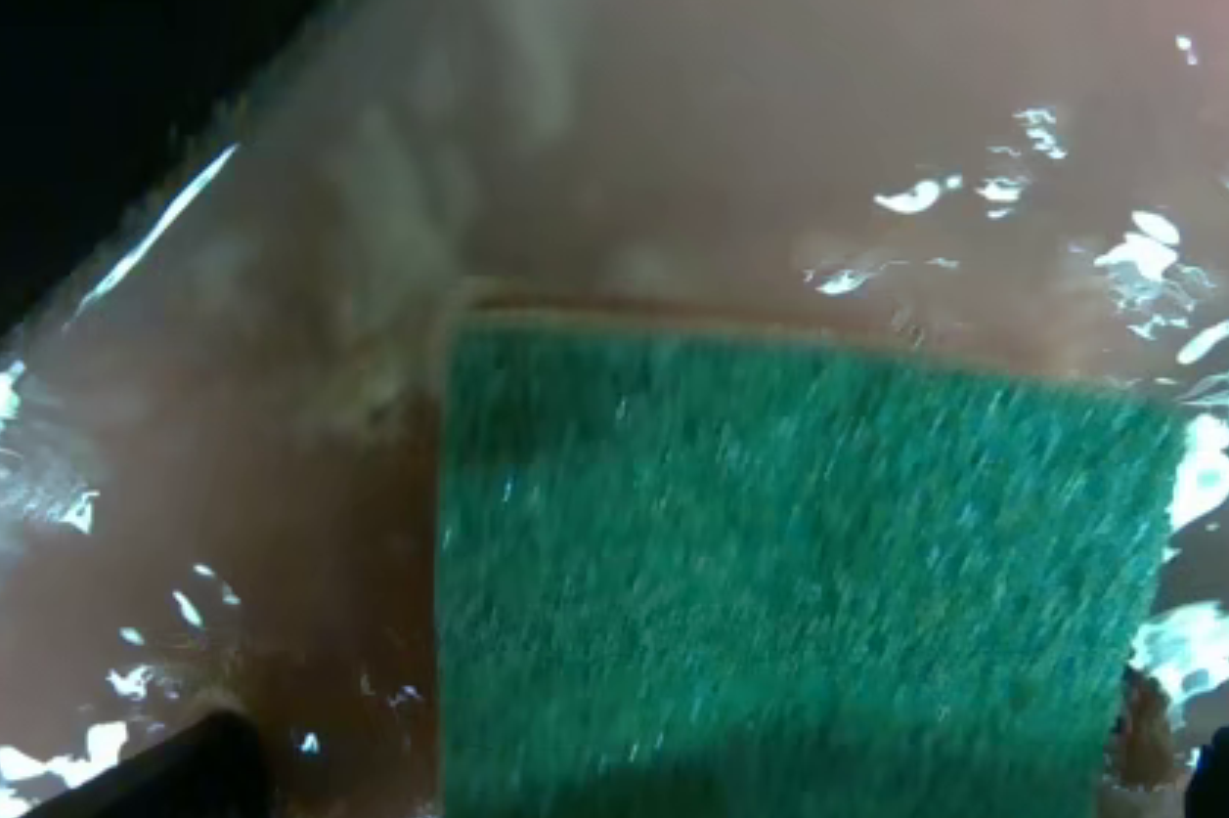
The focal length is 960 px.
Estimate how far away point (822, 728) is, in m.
0.093
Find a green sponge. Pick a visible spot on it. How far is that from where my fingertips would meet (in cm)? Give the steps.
Where the fingertips would meet: at (720, 768), depth ≈ 9.5 cm
Green sponge: at (802, 549), depth ≈ 9.1 cm
Forward = object depth − fingertip depth = 9.1 − 9.5 = -0.4 cm
Right of the fingertips ≈ 0.8 cm
Down from the fingertips ≈ -2.2 cm
Distance = √(forward² + right² + down²) = √((-0.4)² + 0.8² + (-2.2)²) = 2.4 cm
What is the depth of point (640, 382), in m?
0.088
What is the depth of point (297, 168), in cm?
8.8
